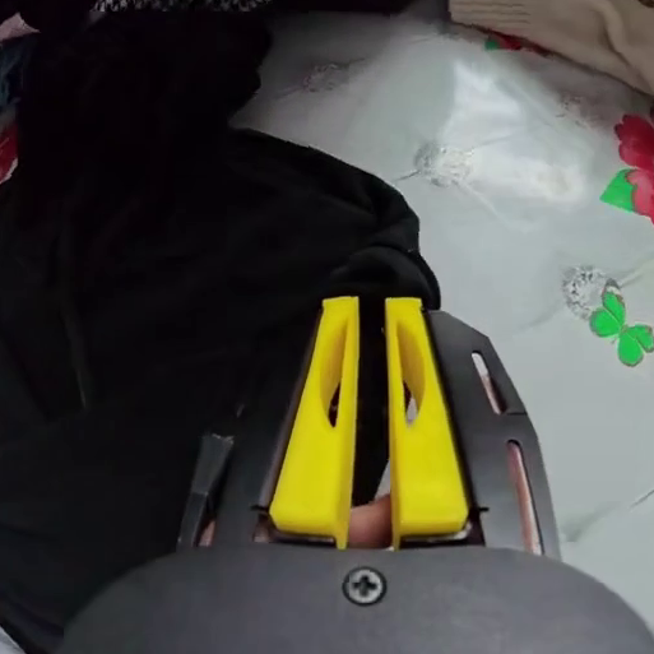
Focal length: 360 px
Operator: Of point (200, 56) and point (441, 109), which has the smaller depth? Reply in plain English.
Robot: Point (200, 56).
Operator: Assess if point (78, 269) is at a larger distance from the camera than point (125, 116). Answer yes or no.
Robot: Yes.
Operator: If I'm looking through this camera, how far away is point (105, 377)? (Unit: millimeters) Reply in plain English.
Robot: Point (105, 377) sits about 214 mm away.
